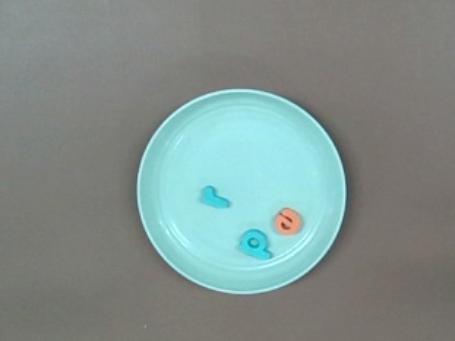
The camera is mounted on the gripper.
[request] Test: the blue plate width greater than 30 cm? True or false?
[reply] false
[request] For this image, determine the depth of the blue plate. (Unit: centimetres) Use a full sentence.
[reply] The image puts the blue plate at a depth of 55.8 cm.
